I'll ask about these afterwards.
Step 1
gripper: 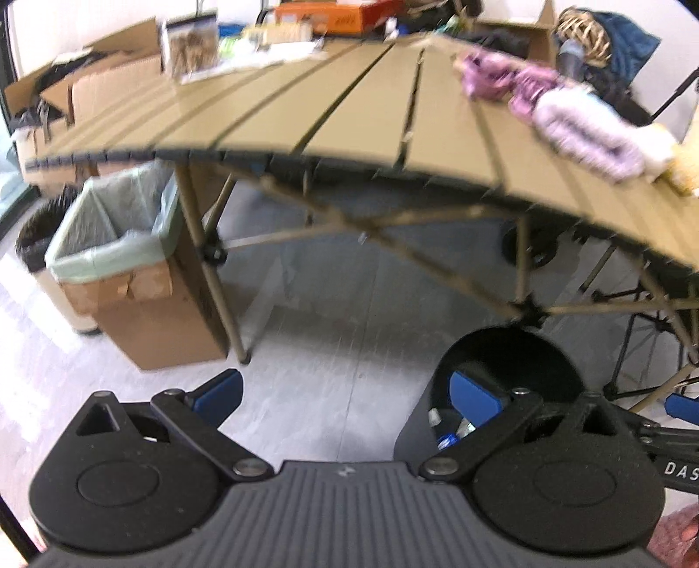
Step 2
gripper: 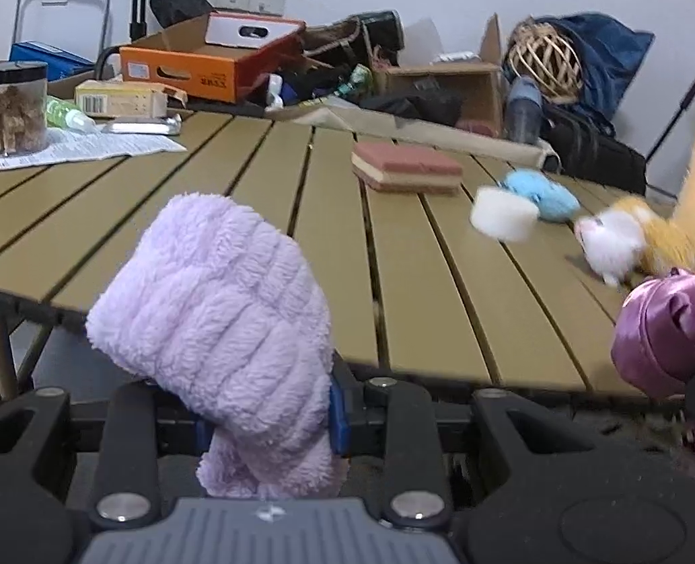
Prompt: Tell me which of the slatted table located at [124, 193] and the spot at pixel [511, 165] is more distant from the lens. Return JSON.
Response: {"estimate": "spot at pixel [511, 165]"}

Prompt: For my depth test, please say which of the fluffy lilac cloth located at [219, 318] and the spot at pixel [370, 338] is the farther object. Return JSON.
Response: {"estimate": "spot at pixel [370, 338]"}

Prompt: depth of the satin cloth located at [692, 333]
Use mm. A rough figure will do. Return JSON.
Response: {"estimate_mm": 164}

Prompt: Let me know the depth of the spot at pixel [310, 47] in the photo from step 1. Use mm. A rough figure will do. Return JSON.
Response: {"estimate_mm": 427}

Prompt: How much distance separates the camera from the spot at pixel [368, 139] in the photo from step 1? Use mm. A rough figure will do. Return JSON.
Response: {"estimate_mm": 190}

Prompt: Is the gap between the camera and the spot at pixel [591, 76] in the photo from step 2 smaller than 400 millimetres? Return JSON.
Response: {"estimate": false}

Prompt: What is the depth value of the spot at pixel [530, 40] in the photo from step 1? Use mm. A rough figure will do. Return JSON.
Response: {"estimate_mm": 517}

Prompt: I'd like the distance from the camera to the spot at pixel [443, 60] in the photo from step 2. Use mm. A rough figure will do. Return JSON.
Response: {"estimate_mm": 1037}

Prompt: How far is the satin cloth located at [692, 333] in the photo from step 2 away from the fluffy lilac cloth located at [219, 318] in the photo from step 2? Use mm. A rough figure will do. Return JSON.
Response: {"estimate_mm": 175}

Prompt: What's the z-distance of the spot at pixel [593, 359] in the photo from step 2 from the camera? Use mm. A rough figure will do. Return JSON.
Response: {"estimate_mm": 286}

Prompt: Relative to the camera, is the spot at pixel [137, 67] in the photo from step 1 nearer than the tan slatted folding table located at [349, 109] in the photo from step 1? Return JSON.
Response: {"estimate": false}

